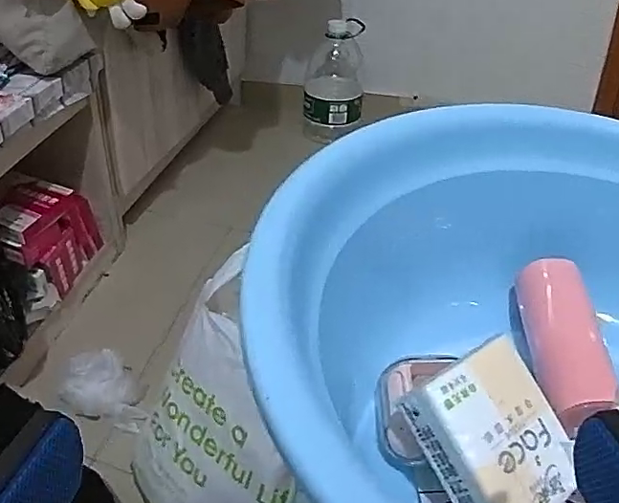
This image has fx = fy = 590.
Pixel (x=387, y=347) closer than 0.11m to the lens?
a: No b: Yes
a
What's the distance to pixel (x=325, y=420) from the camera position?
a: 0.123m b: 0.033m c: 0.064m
a
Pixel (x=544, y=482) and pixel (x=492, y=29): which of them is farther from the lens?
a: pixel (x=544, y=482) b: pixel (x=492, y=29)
b
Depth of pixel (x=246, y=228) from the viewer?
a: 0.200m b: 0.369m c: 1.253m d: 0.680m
c
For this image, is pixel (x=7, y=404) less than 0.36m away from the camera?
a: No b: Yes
a
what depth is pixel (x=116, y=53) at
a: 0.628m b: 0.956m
b
